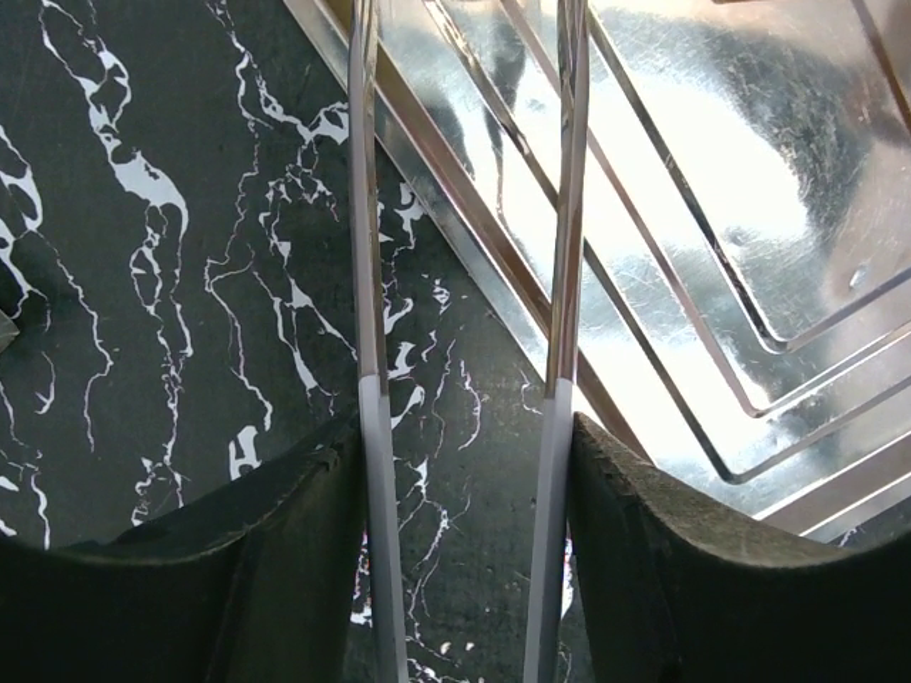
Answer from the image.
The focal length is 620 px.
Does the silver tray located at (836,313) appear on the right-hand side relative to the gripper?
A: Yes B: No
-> A: Yes
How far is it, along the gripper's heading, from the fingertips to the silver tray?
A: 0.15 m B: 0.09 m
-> B: 0.09 m
